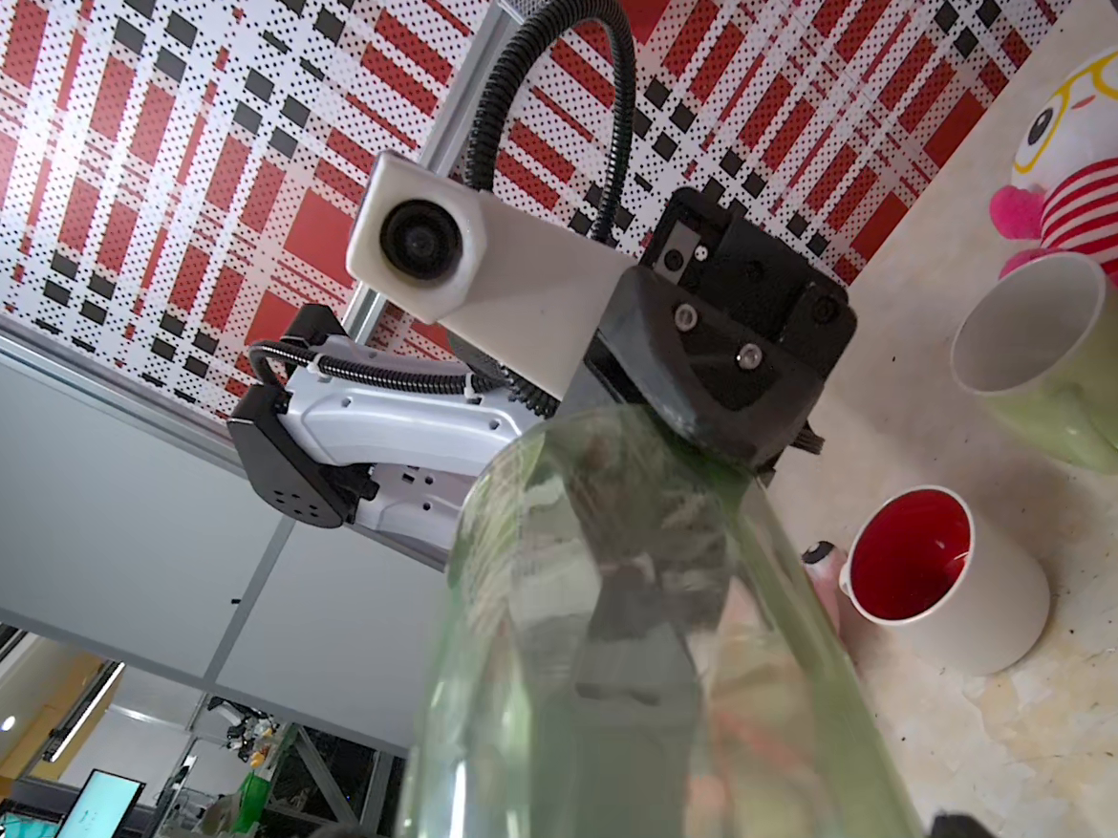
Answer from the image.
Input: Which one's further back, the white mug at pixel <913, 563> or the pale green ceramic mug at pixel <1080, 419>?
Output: the white mug
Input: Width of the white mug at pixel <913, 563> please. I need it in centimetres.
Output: 7.2cm
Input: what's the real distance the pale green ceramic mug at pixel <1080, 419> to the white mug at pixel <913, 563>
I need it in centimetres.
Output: 12.2cm
